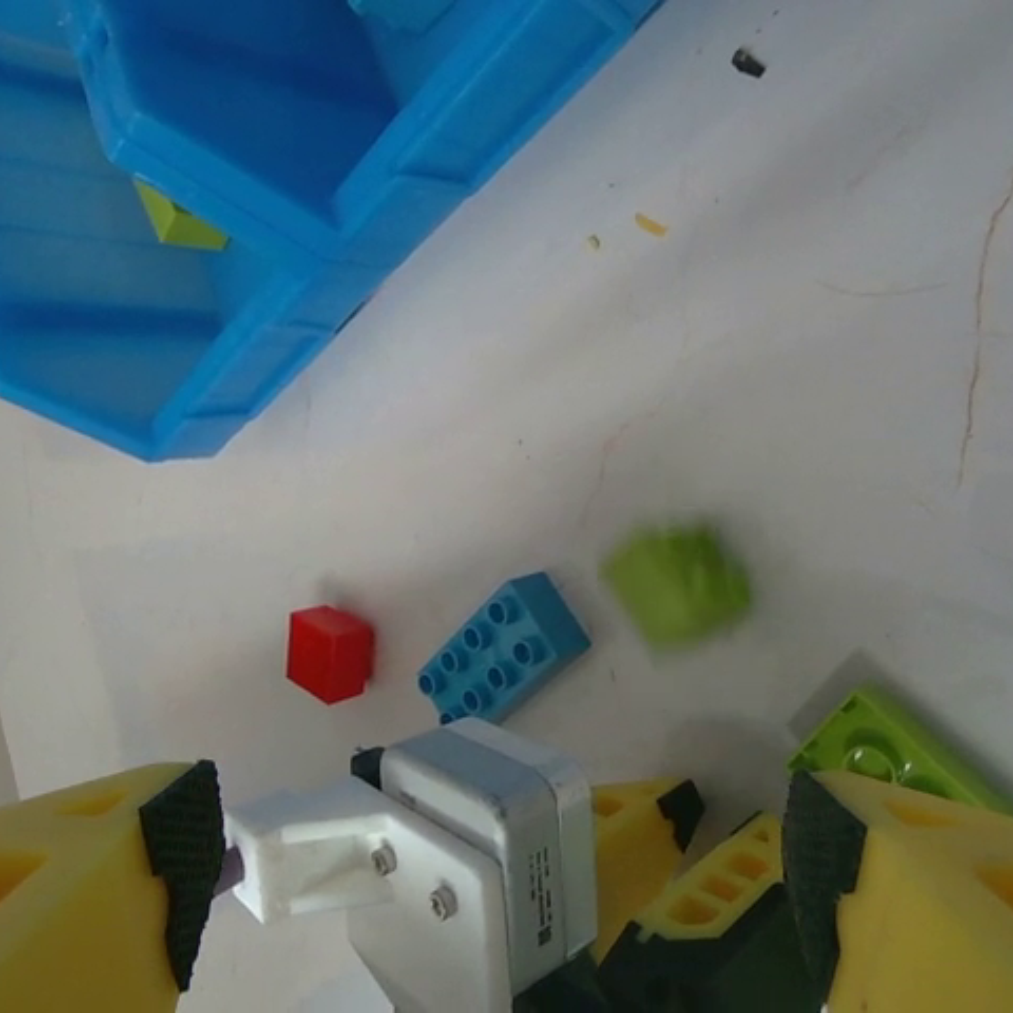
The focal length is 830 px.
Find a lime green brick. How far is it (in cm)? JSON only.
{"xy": [868, 737], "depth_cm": 21.0}
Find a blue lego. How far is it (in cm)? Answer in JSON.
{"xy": [522, 638], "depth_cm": 27.4}
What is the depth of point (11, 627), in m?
0.688
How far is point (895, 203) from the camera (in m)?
0.203
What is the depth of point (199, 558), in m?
0.456
